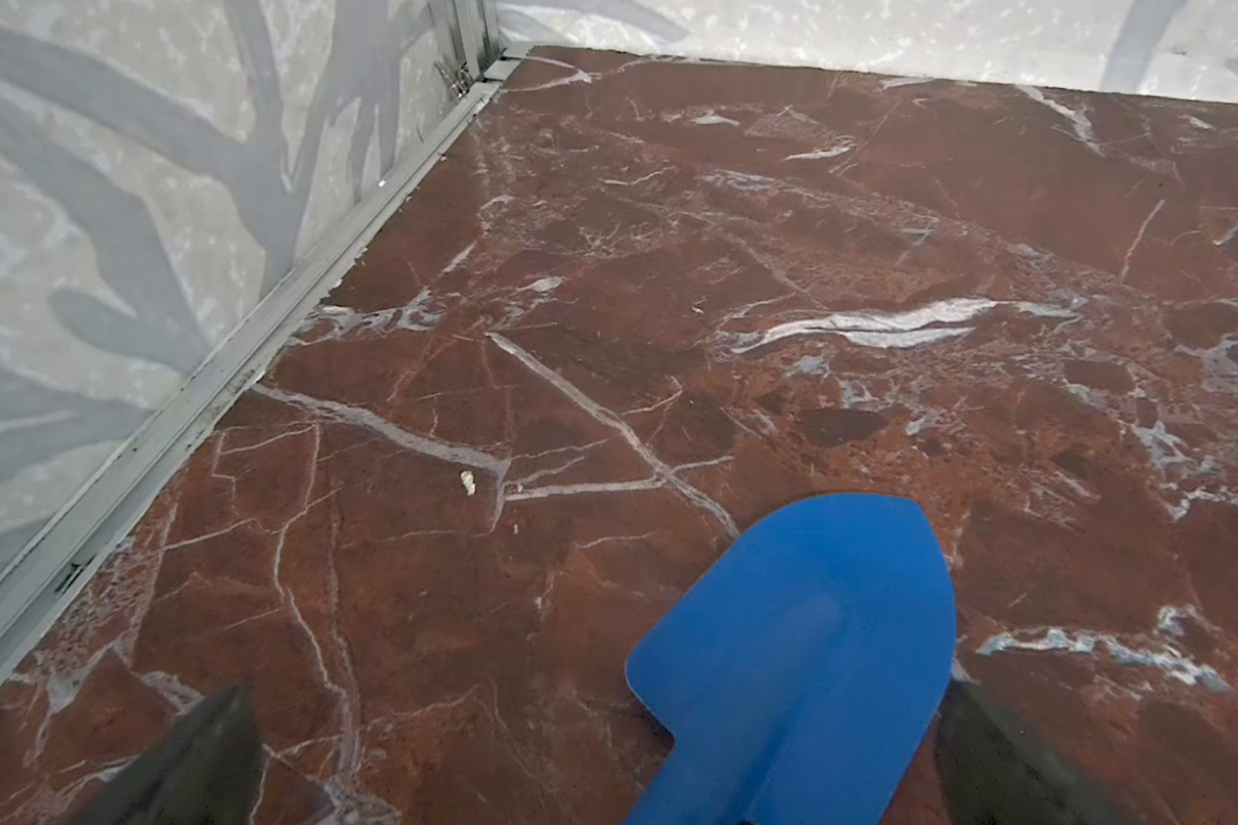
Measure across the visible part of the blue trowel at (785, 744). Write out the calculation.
True span ≈ 6.1 cm
Endpoints: (636, 695), (898, 781)
Apparent span = sqrt((898 - 636)^2 + (781 - 695)^2) = 276 px
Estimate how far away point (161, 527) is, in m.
0.218
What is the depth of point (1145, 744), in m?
0.159
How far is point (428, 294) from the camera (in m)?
0.284
